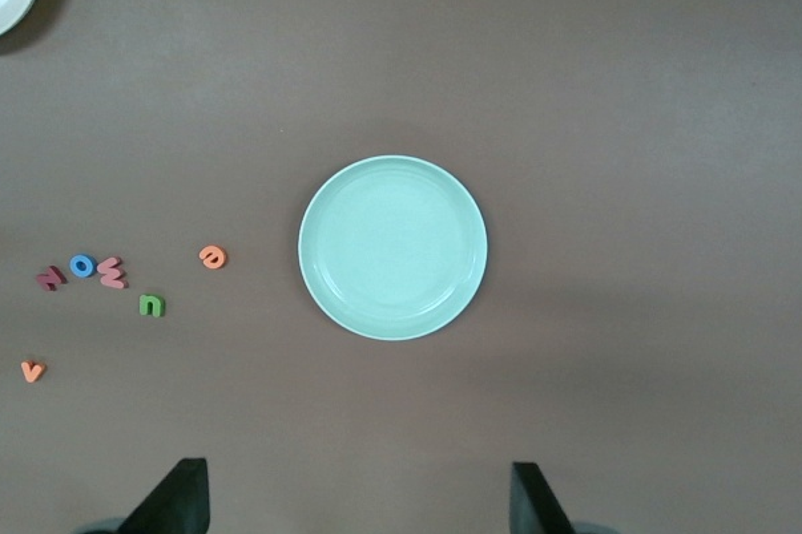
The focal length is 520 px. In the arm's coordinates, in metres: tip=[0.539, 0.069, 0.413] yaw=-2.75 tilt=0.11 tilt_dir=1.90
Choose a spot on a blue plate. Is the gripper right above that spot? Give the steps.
Blue plate: at (393, 231)
Spot straight below the gripper: (387, 255)
Offset right in the image: about 0.007 m
Offset up in the image: about 0.026 m
Image right, in the arm's axes = (cos(yaw), sin(yaw)) = (cos(-2.75), sin(-2.75)) = (-0.924, -0.382)
Image up, in the arm's axes = (-sin(yaw), cos(yaw)) = (0.382, -0.924)
Move = offset right * image right + offset up * image up = 0.007 * (-0.924, -0.382) + 0.026 * (0.382, -0.924) = (0.003, -0.027) m
Target = tip + move = (0.539, 0.069) + (0.003, -0.027) = (0.542, 0.042) m
Length of the move = sqrt(0.003^2 + (-0.027)^2) = 0.027 m
Lined up (within 0.02 m)? 0.027 >= 0.02, so no
